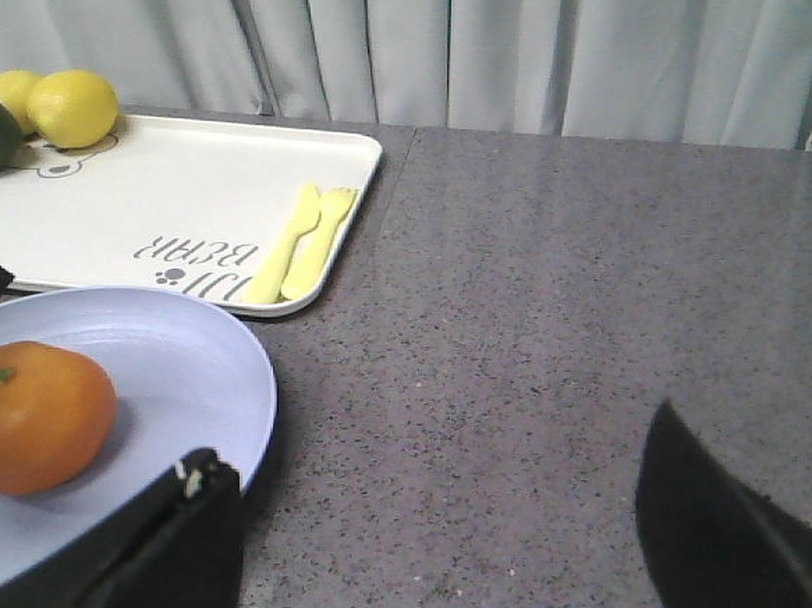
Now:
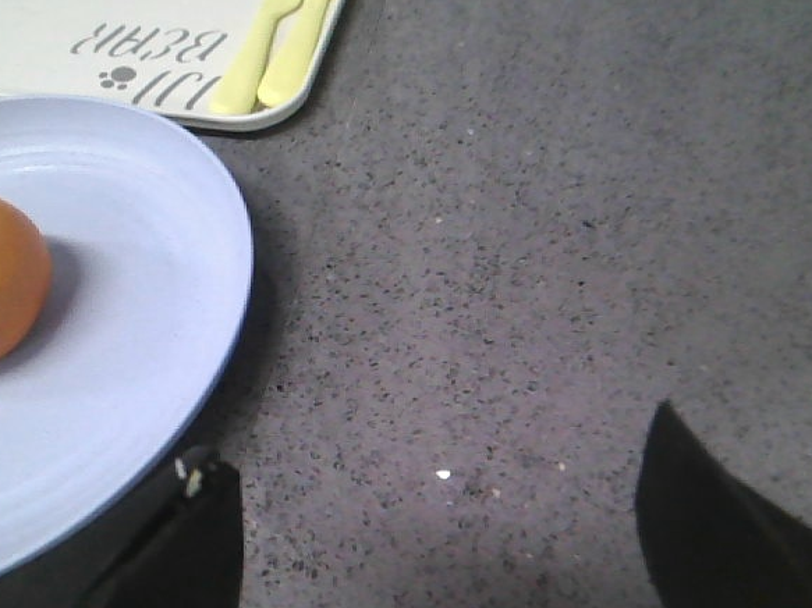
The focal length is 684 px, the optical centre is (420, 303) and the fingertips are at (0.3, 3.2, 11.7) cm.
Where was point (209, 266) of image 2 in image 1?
[238, 415]
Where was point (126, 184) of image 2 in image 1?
[174, 353]
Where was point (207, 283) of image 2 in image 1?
[235, 428]
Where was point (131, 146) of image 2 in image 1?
[180, 325]
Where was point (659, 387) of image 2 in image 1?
[589, 512]
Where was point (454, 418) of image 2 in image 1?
[427, 534]
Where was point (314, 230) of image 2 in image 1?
[320, 390]
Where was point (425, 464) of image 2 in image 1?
[403, 570]
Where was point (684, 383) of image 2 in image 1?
[608, 510]
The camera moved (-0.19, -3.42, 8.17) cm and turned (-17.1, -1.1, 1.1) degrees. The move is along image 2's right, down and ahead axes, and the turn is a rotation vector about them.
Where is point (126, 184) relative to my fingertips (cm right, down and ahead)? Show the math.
Same point in image 1: (174, 353)
Lens distortion: small
With the camera's turn undone = (174, 353) rotated by (17.1, 1.1, -1.1) degrees = (183, 151)
Shift in x = 183 - 126 = 57 px
Pixels from centre = 183 - 420 = -237 px
Depth = (focal length × move right - pixels from centre × move ahead) / shift = (684 × (-0.19) - (-237) × 8.17) / 57 = (-129.96 - (-1936.29)) / 57 = 1806.33 / 57 = 31.7 cm
Right of the camera = (x - centre x) × depth / focal length = (126 - 420) × 31.7 / 684 = -13.6 cm
Down from the camera = (y - centre y) × depth / focal length = (184 - 303) × 31.7 / 684 = -5.5 cm
Offset = (right, down, depth) - fingertips = (-13.6, -5.5, 31.7) - (0.3, 3.2, 11.7) = (-13.9, -8.7, 20.0) cm
Is that point where the fingertips would close? no
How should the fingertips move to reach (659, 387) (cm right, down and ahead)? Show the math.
Same point in image 1: (589, 512)
Lens distortion: small
With the camera's turn undone = (589, 512) rotated by (17.1, 1.1, -1.1) degrees = (597, 299)
Shift in y = 299 - 387 = -88 px
Pixels from centre = 299 - 303 = -4 px
Depth = (focal length × move down - pixels from centre × move ahead) / shift = (684 × (-3.42) - (-4) × 8.17) / (-88) = (-2339.28 - (-32.68)) / (-88) = -2306.6 / (-88) = 26.2 cm
Right of the camera = (x - centre x) × depth / focal length = (659 - 420) × 26.2 / 684 = 9.2 cm
Down from the camera = (y - centre y) × depth / focal length = (387 - 303) × 26.2 / 684 = 3.2 cm
Offset = (right, down, depth) - fingertips = (9.2, 3.2, 26.2) - (0.3, 3.2, 11.7) = (8.9, 0.0, 14.5) cm
Is that point where the fingertips would close? no
